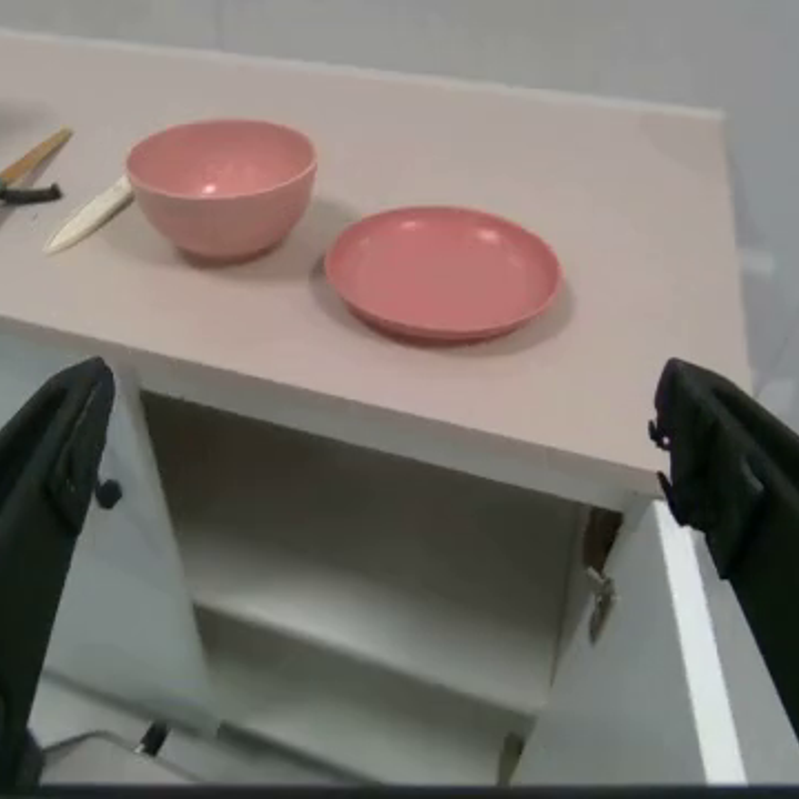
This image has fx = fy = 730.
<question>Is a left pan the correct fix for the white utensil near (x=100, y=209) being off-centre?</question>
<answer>Yes.</answer>
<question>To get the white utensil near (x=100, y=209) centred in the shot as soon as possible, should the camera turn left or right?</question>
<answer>Left.</answer>
